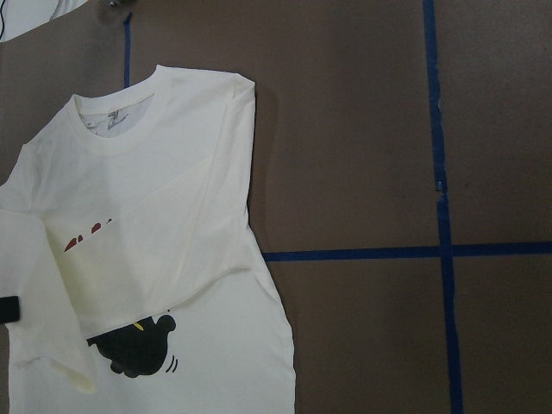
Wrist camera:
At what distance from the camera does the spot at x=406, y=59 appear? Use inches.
The depth is 15.4 in.
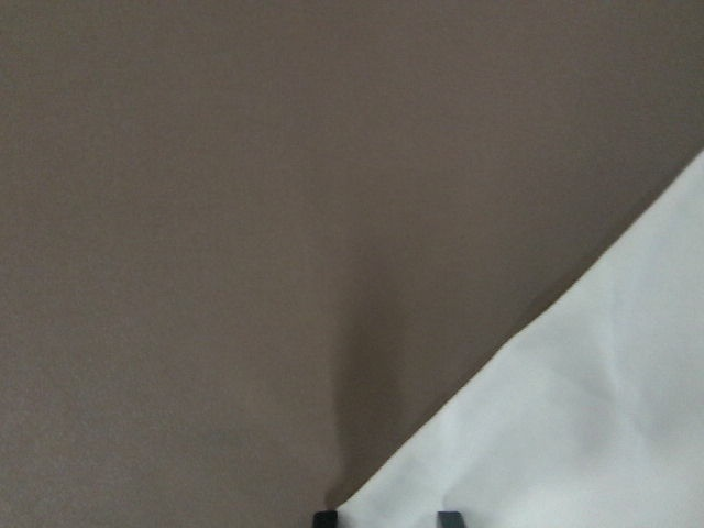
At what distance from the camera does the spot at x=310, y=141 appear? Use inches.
The depth is 5.4 in.
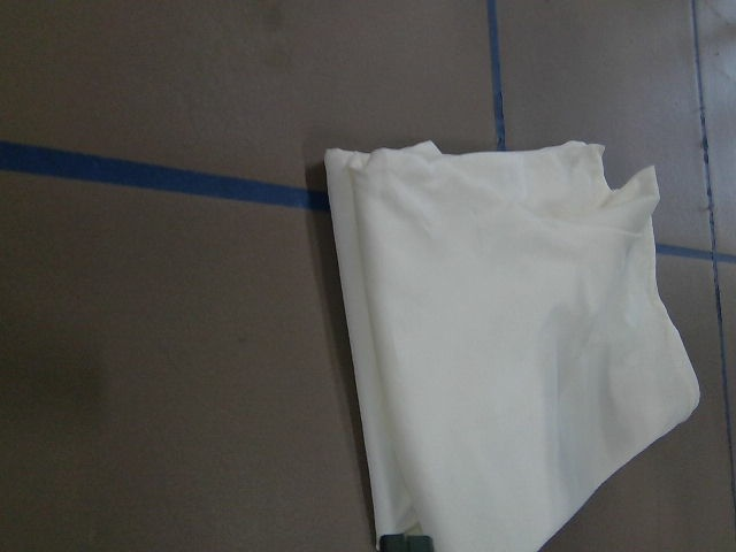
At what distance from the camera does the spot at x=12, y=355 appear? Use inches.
The depth is 7.4 in.
